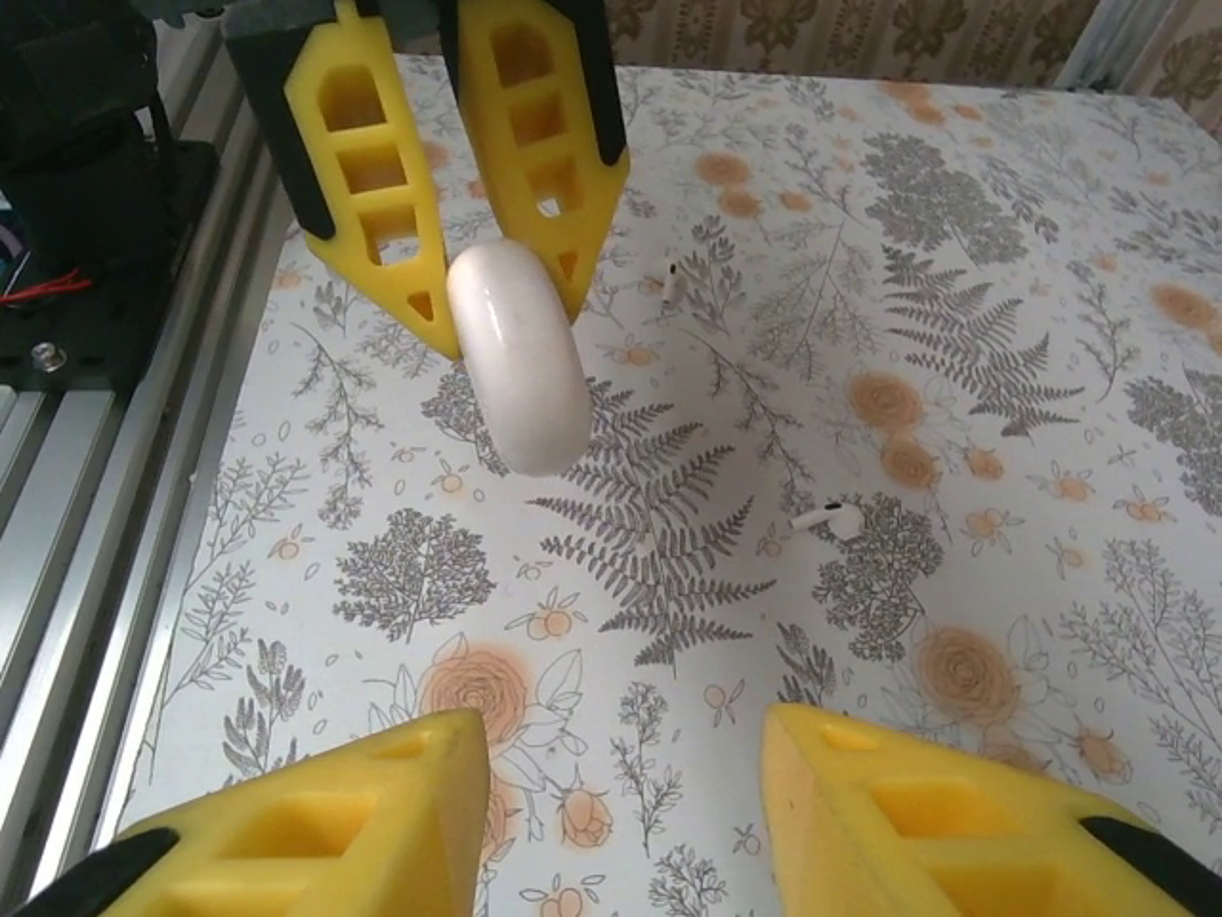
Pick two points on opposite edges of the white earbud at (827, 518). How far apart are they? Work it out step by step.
Real size ≈ 2.7 cm
Edges: (801, 515), (864, 524)
Size in the image = √((864 − 801)² + (524 − 515)²) = 64 px
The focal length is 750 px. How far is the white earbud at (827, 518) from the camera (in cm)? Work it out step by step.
Distance = focal length × real size / size in the image = 750 × 2.7 / 64 = 31.6 cm
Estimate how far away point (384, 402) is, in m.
0.357
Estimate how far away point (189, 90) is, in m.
0.508
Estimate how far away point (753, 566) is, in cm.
32.0
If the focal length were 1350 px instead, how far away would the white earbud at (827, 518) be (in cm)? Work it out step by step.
Distance = focal length × real size / size in the image = 1350 × 2.7 / 64 = 57.0 cm
